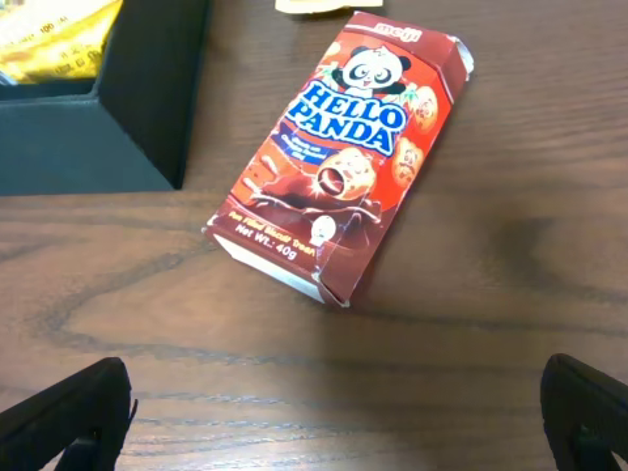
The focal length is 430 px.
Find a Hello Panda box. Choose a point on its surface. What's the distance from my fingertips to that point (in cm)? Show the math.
Where the fingertips would meet: pixel (327, 389), depth ~ 9.5 cm
Hello Panda box: pixel (298, 223), depth ~ 17.8 cm
Forward = object depth - fingertip depth = 17.8 - 9.5 = 8.3 cm
Right of the fingertips ~ -1.2 cm
Down from the fingertips ~ -3.9 cm
Distance = sqrt(forward**2 + right**2 + down**2) = sqrt(8.3**2 + (-1.2)**2 + (-3.9)**2) = 9.2 cm
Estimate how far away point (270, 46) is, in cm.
27.3
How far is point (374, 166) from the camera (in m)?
0.18
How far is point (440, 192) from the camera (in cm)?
22.4
